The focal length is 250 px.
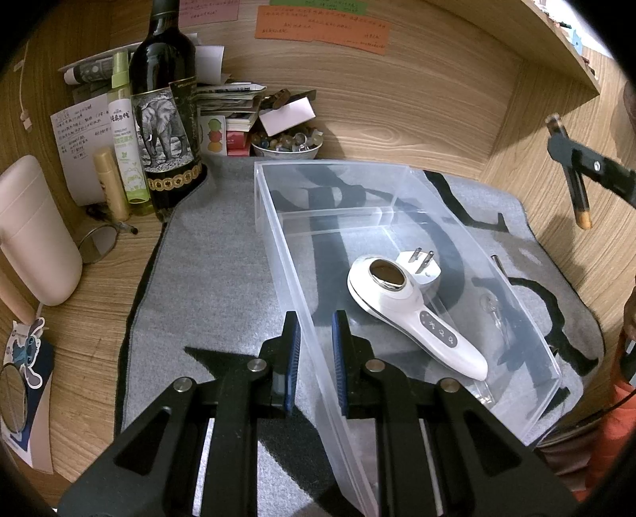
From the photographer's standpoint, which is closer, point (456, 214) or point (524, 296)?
point (524, 296)

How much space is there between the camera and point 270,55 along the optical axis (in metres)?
0.278

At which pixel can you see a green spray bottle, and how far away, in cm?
[127, 139], 18.7 cm

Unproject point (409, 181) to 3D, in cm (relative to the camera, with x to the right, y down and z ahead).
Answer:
(9.8, -8.1, 24.0)

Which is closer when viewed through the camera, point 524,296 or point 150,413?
point 150,413

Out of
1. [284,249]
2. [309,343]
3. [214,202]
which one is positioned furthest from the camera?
[214,202]

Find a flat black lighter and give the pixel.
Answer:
(580, 203)

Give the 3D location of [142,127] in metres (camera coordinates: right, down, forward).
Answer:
(-0.166, -0.123, 0.162)

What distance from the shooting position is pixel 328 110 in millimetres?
364

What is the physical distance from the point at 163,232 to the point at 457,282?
0.997ft

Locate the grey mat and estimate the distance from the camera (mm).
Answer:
(214, 278), 203 mm

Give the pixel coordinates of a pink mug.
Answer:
[35,231]

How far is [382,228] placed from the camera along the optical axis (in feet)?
0.923

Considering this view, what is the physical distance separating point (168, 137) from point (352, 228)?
0.718 ft

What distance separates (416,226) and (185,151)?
25.3cm

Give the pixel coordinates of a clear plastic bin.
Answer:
(401, 191)

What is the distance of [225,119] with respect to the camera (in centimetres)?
25.0

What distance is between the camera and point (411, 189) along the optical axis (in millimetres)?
240

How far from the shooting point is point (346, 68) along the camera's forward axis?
0.310 metres

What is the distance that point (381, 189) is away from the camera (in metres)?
0.251

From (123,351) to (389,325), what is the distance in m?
0.230

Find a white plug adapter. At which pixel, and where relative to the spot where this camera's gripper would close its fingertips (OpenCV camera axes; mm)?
(427, 269), offset (100, -24, 75)

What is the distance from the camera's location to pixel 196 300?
18.6 centimetres
